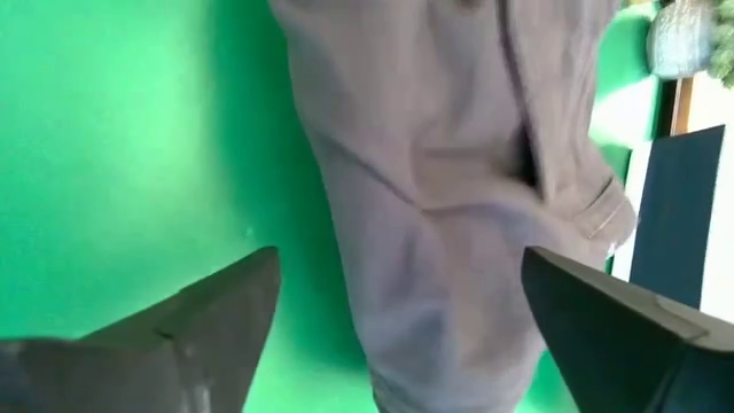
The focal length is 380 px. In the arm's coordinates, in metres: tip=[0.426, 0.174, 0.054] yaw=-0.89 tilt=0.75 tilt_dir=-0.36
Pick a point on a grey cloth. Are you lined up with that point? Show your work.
Grey cloth: pixel (442, 84)
Spot straight below the gripper: (354, 261)
Offset right in the picture ≈ 0.033 m
Offset up in the picture ≈ 0.065 m
Picture right, in the arm's axes = (cos(yaw), sin(yaw)) = (cos(-0.89), sin(-0.89)) = (0.629, -0.777)
Picture up, in the arm's axes = (-sin(yaw), cos(yaw)) = (0.777, 0.629)
Move = offset right * picture right + offset up * picture up = 0.033 * (0.629, -0.777) + 0.065 * (0.777, 0.629) = (0.071, 0.015) m
Goal = tip + move = (0.426, 0.174) + (0.071, 0.015) = (0.497, 0.189) m
Length of the move = sqrt(0.071^2 + 0.015^2) = 0.073 m
Lined up (within 0.02 m)? 0.073 >= 0.02, so no
